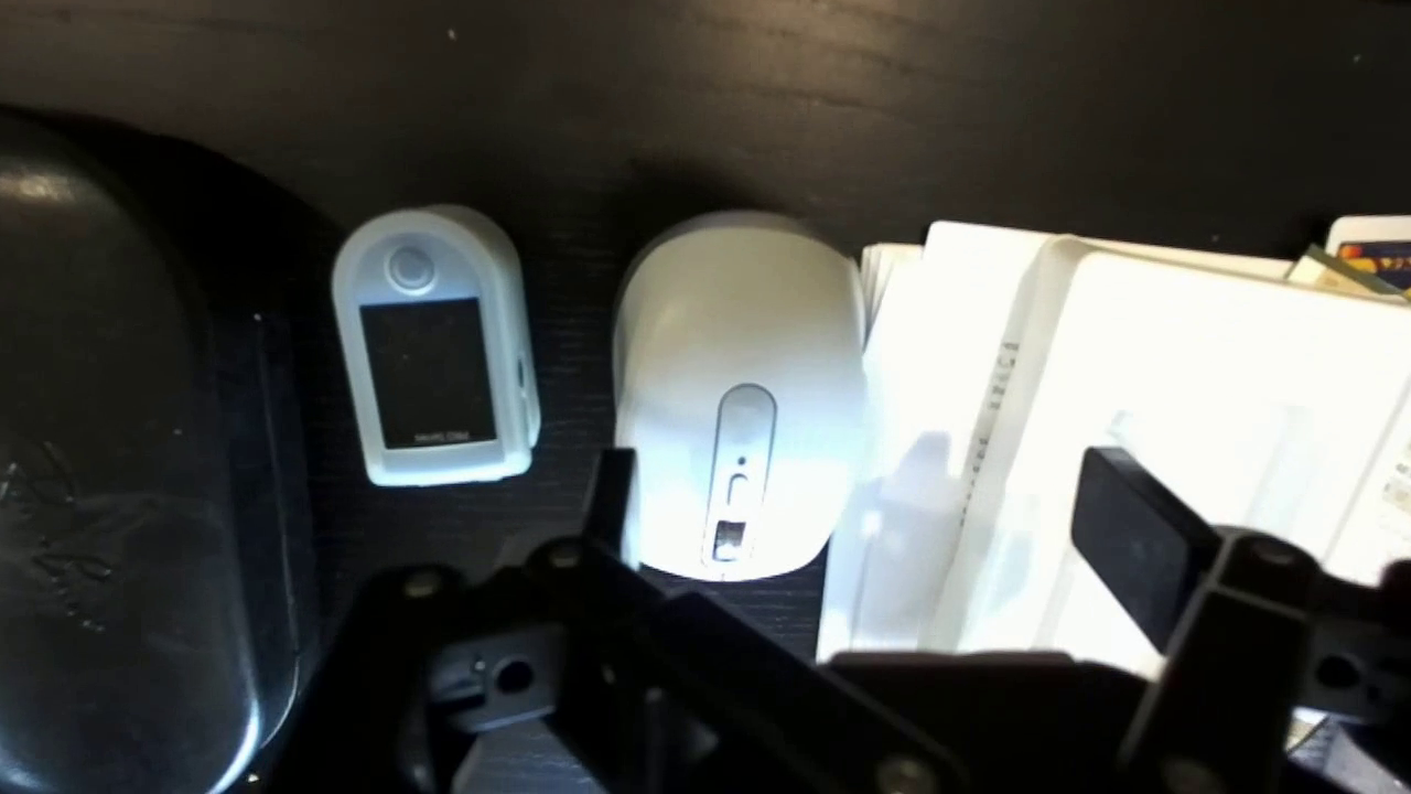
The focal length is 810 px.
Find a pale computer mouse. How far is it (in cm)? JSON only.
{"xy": [736, 334], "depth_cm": 17.6}
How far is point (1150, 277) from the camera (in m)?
0.191
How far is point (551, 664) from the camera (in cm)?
11.6
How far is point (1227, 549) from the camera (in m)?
0.120
